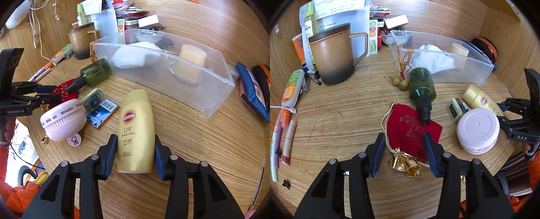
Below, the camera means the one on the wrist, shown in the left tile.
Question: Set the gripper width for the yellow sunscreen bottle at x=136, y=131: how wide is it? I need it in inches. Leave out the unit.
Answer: 1.6

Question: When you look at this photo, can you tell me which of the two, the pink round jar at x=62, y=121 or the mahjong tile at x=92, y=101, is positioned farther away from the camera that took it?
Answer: mahjong tile

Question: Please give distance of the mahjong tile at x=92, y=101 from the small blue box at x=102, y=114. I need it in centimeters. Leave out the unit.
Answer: 2.6

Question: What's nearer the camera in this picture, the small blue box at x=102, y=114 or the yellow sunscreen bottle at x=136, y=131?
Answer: yellow sunscreen bottle

